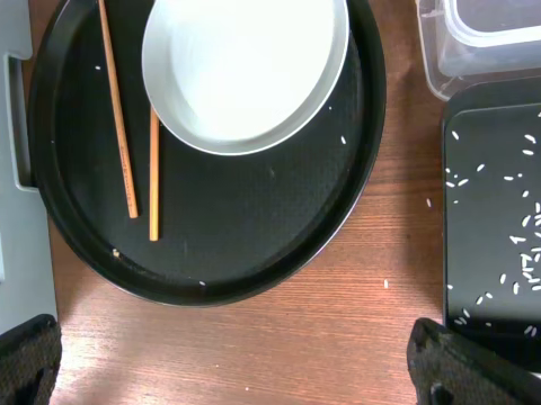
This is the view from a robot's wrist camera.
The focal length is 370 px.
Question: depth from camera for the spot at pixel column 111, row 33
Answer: 14.3 inches

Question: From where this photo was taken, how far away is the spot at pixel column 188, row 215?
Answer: 13.7 inches

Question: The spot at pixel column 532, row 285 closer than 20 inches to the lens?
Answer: yes

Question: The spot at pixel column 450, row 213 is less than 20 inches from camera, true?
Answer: yes

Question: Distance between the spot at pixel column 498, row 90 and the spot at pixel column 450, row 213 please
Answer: 3.7 inches

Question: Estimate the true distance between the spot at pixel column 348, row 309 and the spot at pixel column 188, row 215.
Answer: 6.6 inches

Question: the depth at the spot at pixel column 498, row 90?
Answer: 10.9 inches

